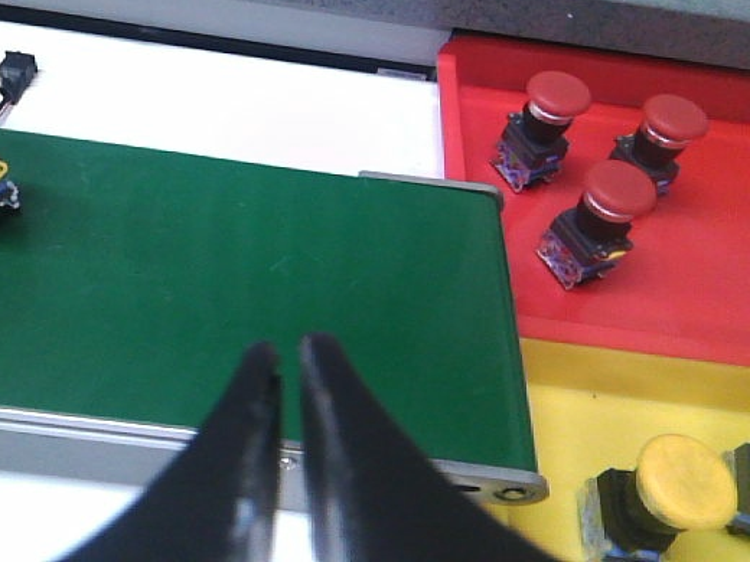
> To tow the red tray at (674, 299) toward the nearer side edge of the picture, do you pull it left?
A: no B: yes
A
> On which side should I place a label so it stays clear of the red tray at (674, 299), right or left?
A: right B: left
B
